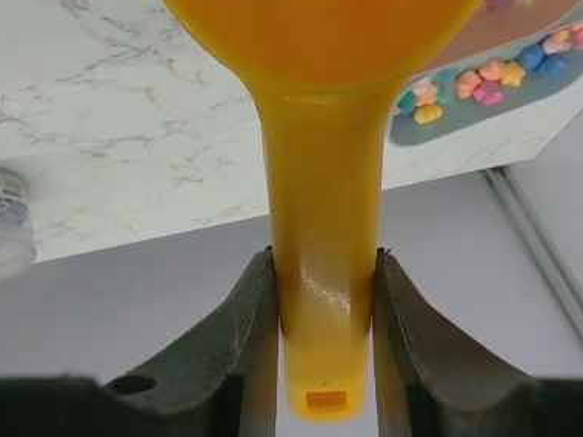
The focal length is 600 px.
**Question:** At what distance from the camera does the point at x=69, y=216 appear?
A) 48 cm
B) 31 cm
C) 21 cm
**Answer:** A

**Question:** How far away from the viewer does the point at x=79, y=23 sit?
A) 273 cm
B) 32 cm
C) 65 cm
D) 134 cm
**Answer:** B

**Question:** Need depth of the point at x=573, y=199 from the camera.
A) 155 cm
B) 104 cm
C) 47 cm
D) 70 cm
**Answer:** D

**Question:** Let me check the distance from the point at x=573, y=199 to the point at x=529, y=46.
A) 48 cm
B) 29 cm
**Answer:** B

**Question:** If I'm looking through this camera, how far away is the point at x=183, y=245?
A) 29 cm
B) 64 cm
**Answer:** B

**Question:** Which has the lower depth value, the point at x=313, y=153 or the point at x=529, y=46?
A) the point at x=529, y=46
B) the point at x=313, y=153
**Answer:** B

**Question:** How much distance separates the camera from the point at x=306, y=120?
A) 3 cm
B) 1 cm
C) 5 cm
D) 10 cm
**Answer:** D

